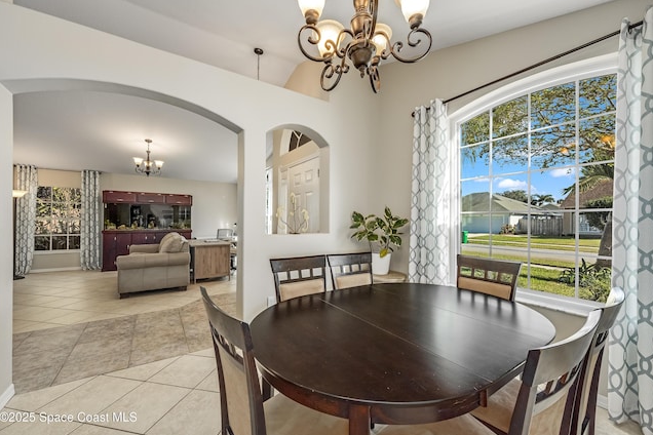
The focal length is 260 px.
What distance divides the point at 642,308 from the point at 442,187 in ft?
5.11

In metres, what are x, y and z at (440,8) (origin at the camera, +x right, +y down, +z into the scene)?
(0.90, -1.64, 2.08)

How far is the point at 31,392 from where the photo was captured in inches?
75.2

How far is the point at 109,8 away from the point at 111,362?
325 centimetres

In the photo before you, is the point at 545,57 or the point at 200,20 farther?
the point at 200,20

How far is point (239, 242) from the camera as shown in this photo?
2.50m

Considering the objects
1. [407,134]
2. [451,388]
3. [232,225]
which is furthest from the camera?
[232,225]

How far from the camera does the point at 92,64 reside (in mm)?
1870

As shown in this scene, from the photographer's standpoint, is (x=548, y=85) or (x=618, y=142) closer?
(x=618, y=142)

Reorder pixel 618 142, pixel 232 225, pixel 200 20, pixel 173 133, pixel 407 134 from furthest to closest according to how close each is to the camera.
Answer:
1. pixel 232 225
2. pixel 173 133
3. pixel 407 134
4. pixel 200 20
5. pixel 618 142

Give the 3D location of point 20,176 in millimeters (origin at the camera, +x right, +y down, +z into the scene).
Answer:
(-7222, -956, 6231)

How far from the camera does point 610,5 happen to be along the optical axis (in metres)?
1.77

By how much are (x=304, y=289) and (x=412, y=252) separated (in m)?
1.46

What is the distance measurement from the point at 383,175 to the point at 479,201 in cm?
116

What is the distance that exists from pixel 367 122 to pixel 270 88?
1.30 metres

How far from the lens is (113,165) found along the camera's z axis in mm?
6745

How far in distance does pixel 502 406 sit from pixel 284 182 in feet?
13.1

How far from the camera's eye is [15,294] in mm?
4427

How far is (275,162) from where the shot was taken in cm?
499

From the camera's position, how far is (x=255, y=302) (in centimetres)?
248

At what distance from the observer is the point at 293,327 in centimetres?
122

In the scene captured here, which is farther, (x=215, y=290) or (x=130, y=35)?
(x=215, y=290)

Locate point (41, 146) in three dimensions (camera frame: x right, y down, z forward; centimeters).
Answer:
(-565, -142, 525)
